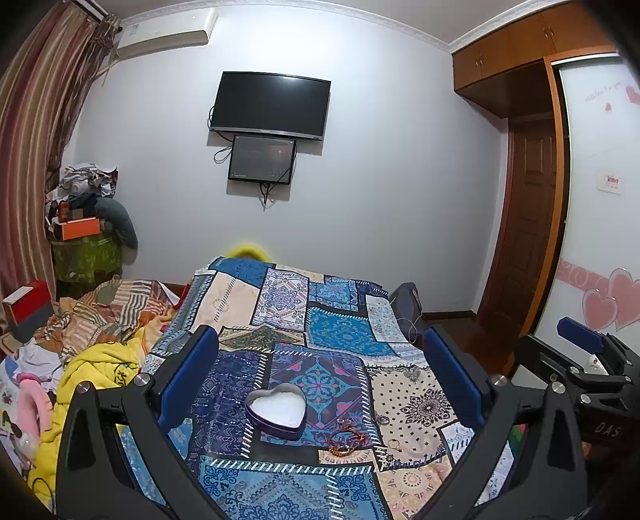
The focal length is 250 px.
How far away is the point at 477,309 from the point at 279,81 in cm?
255.7

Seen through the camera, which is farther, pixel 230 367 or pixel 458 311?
pixel 458 311

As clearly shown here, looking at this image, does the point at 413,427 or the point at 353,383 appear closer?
the point at 413,427

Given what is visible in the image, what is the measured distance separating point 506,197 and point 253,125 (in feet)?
7.071

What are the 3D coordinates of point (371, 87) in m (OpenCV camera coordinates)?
(0.355, -1.218, 1.421)

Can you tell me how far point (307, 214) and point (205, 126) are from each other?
0.929 m

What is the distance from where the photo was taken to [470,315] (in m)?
2.082

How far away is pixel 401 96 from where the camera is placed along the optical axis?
4.820 ft

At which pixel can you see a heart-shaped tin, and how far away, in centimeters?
(276, 412), 32.2 centimeters

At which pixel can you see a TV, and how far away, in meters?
(270,106), 1.301 meters

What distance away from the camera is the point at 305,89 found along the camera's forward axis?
1.306 meters

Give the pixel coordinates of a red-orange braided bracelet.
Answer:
(346, 438)

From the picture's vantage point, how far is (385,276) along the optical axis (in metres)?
1.814

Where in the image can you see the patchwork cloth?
(320, 332)

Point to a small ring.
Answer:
(394, 443)

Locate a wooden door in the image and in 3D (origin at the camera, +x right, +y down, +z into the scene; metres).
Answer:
[524, 224], at (1.695, -0.281, 1.520)

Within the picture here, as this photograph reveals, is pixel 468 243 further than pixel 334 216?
Yes

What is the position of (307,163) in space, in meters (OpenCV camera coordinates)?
(-0.089, -0.613, 1.508)

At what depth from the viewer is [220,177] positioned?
143.5cm

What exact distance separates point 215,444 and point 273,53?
6.465ft

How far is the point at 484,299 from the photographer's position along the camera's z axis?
1.943m

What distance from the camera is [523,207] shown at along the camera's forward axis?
1.532m

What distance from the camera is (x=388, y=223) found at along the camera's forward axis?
1704 millimetres
